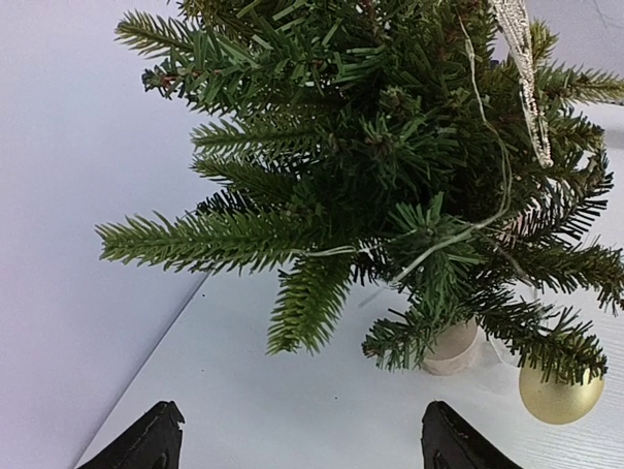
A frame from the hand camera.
Query: If a sideways scanning beam hits the tree at pixel 399,164 after the gold bauble at pixel 557,403, is it travelling toward the right or left?
Result: left
Query: Does dragging the gold bauble at pixel 557,403 rightward take it away from the middle of the image?
Result: yes
Query: A caption banner slides in from one edge of the photo. From which edge, bottom or top, must it come to cover the gold bauble at pixel 557,403 before the tree at pixel 399,164?
Result: bottom
Query: Counting pixel rows from the top of the image, which of the tree at pixel 399,164 or the gold bauble at pixel 557,403 has the lower row index?
Result: the tree
